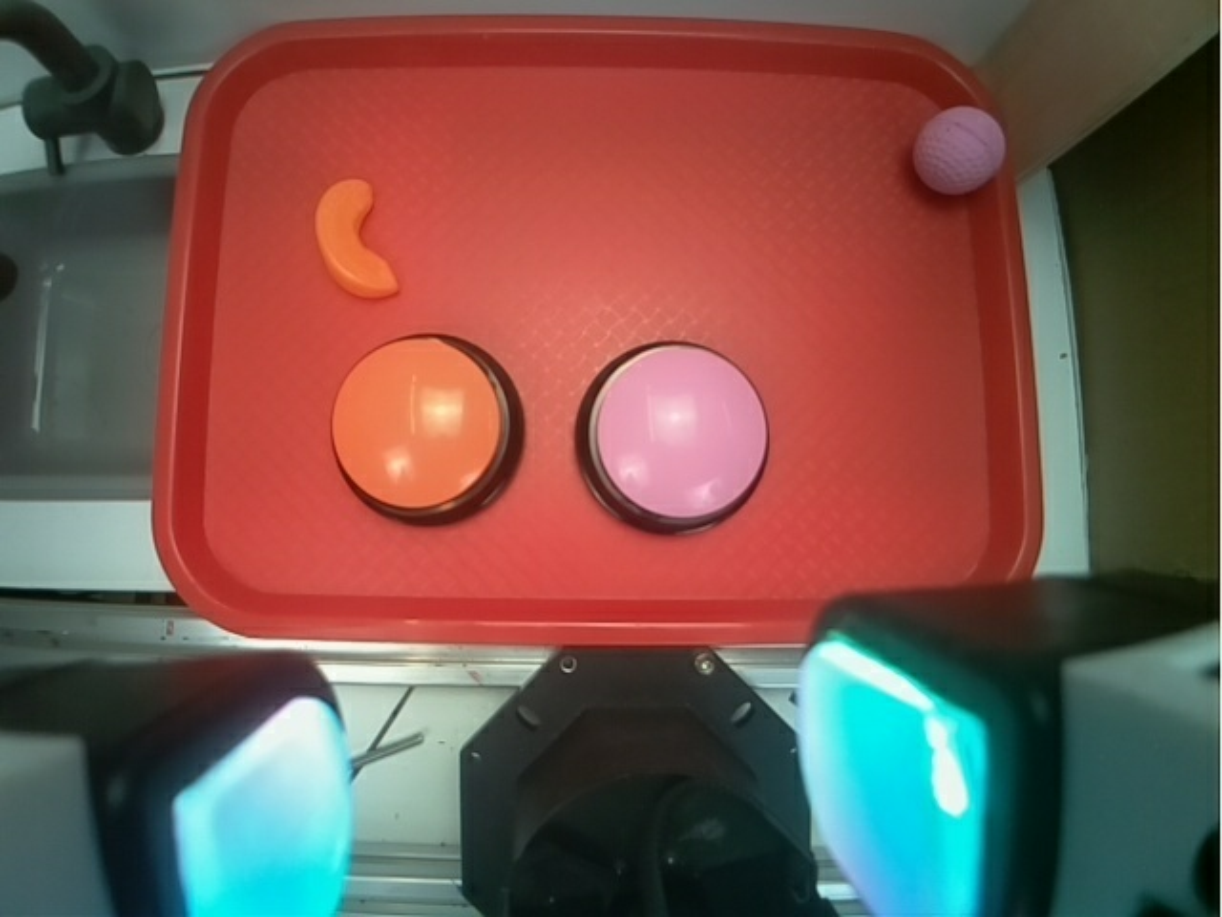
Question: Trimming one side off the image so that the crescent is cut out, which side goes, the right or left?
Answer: Left.

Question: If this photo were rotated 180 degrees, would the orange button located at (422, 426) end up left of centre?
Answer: No.

